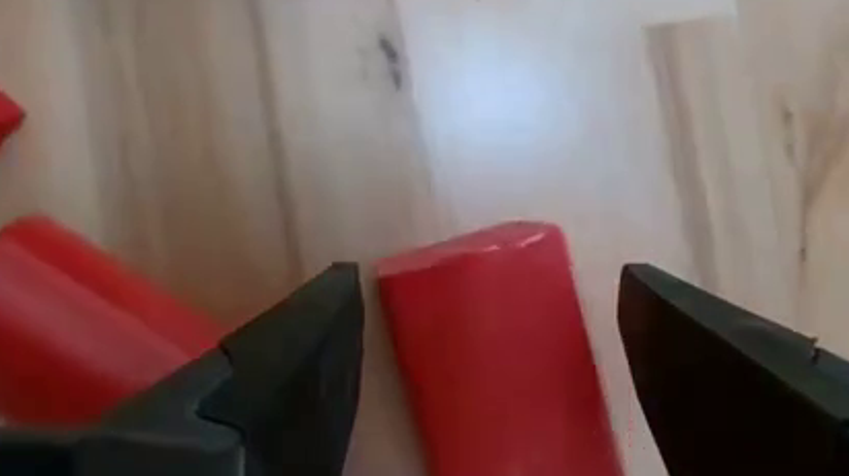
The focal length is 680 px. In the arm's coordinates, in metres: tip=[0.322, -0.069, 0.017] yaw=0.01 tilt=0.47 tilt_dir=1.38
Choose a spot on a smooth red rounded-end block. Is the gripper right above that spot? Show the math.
Smooth red rounded-end block: at (483, 361)
Going straight down, the gripper lands at: (510, 297)
Error right in the picture ≈ -0.005 m
Error up in the picture ≈ -0.009 m
Picture right, in the arm's axes = (cos(yaw), sin(yaw)) = (cos(0.01), sin(0.01)) = (1.000, 0.010)
Picture up, in the arm's axes = (-sin(yaw), cos(yaw)) = (-0.010, 1.000)
Move = error right · picture right + error up · picture up = -0.005 · (1.000, 0.010) + (-0.009) · (-0.010, 1.000) = (-0.005, -0.009) m
New position = tip + move = (0.322, -0.069) + (-0.005, -0.009) = (0.317, -0.078) m
Length of the move = √((-0.005)² + (-0.009)²) = 0.010 m
Lined up (within 0.02 m)? 0.010 < 0.02, so yes
